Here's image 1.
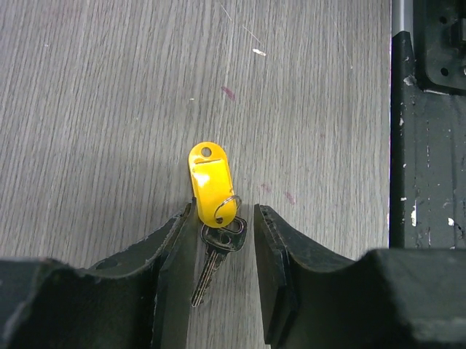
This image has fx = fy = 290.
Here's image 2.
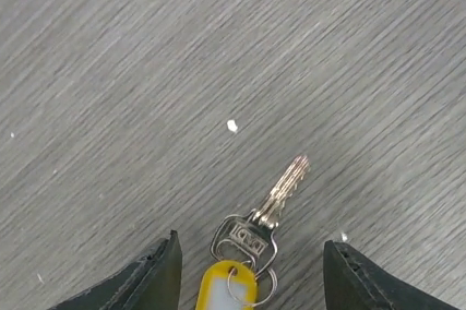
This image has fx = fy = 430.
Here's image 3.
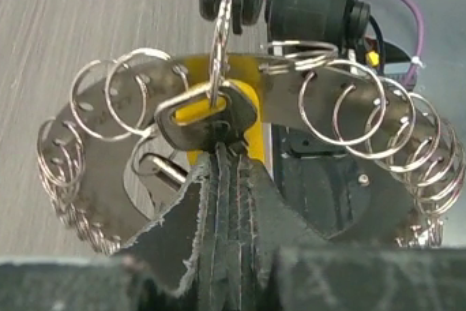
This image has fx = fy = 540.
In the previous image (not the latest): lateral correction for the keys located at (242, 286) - Left: 0.005 metres
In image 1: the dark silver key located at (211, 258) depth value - 0.156 metres
